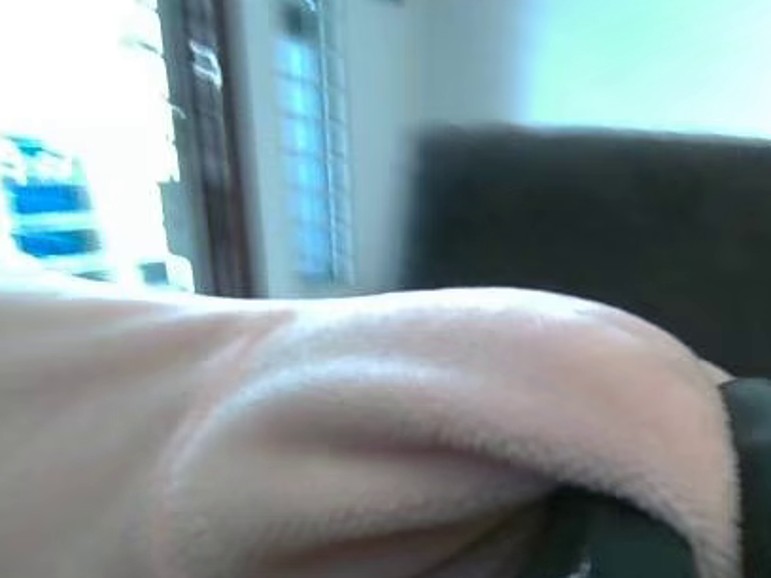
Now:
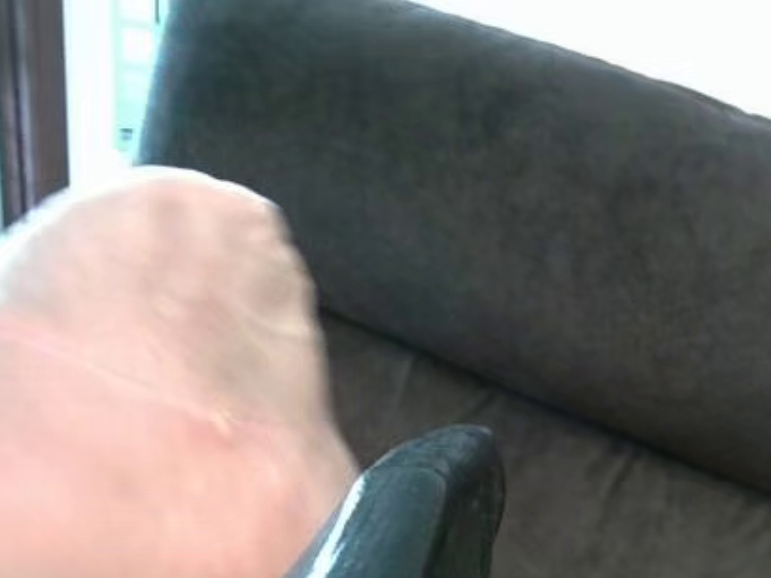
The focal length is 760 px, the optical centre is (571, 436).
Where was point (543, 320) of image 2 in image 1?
[752, 365]
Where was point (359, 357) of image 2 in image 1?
hidden
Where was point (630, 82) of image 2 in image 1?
out of view
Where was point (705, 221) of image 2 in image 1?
out of view
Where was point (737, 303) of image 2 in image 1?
out of view
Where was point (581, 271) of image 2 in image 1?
out of view
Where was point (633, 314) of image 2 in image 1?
out of view
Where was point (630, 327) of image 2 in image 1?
out of view
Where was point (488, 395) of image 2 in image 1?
hidden
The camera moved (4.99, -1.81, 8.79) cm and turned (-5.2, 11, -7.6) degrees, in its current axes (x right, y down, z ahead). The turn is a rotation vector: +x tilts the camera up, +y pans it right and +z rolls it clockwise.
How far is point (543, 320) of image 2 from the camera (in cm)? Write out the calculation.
Same point in image 1: (752, 365)
Lens distortion: small
With the camera's turn undone = (752, 365) rotated by (5.2, -11, 7.6) degrees = (616, 312)
Parallax in x = 616 - 543 = 73 px
Pixels from centre = 616 - 571 = 45 px
Depth = (focal length × move right - pixels from centre × move ahead) / parallax = (760 × 4.99 - 45 × 8.79) / 73 = (3792.4 - 395.55) / 73 = 3396.85 / 73 = 46.5 cm
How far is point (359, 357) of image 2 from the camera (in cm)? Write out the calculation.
Same point in image 1: hidden, so can't triangulate
Estimated depth ≈ 49.7 cm
